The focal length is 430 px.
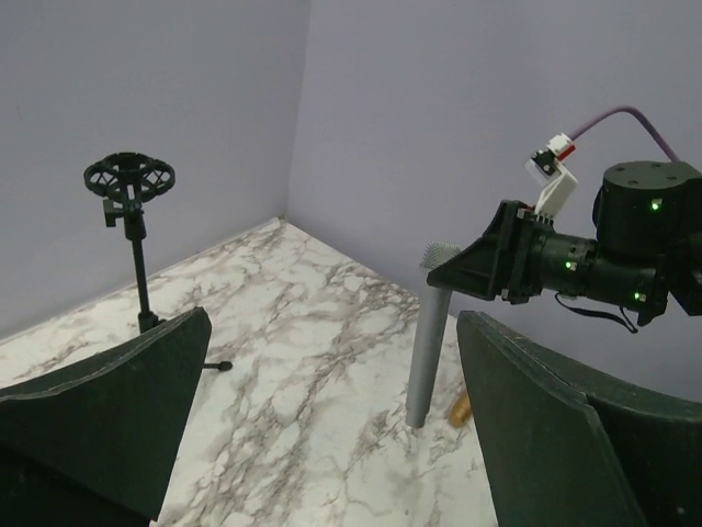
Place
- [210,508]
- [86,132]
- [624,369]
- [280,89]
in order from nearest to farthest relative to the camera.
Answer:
[210,508] → [86,132] → [624,369] → [280,89]

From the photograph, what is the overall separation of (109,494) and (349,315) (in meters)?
0.750

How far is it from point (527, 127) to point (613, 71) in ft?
0.463

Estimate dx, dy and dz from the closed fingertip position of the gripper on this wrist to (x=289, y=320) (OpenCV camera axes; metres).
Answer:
(-0.113, 0.076, 0.642)

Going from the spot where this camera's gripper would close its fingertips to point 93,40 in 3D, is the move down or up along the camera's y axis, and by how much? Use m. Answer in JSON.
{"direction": "up", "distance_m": 0.317}

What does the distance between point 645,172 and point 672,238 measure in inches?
2.25

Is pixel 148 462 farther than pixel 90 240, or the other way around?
pixel 90 240

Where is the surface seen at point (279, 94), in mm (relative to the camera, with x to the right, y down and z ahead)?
(-155, -360, 887)

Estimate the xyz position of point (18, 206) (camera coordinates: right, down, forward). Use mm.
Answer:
(-454, -83, 574)

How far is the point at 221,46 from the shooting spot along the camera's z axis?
718mm

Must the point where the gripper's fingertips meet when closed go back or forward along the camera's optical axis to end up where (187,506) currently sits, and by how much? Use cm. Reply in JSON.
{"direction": "forward", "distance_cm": 35.4}

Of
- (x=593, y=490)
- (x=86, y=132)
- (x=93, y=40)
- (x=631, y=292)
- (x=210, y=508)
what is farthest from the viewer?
(x=86, y=132)

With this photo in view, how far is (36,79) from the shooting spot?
0.524 metres

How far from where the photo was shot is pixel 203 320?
0.479 feet

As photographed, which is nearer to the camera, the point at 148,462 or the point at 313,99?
the point at 148,462

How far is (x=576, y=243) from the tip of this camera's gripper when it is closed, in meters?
0.328

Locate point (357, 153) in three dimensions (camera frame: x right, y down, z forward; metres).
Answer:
(0.007, -0.248, 0.923)

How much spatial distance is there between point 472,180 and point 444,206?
7.8 cm

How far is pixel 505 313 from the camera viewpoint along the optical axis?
2.887 feet

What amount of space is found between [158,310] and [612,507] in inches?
30.75

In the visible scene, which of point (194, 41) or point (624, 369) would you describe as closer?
point (194, 41)

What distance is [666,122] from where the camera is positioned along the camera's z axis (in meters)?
0.619

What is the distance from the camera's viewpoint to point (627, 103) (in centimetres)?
63.5

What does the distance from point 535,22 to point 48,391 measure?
2.558ft

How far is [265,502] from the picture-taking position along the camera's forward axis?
20.70 inches

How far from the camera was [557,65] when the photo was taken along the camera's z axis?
0.663 metres

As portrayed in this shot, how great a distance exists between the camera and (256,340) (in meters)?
0.735
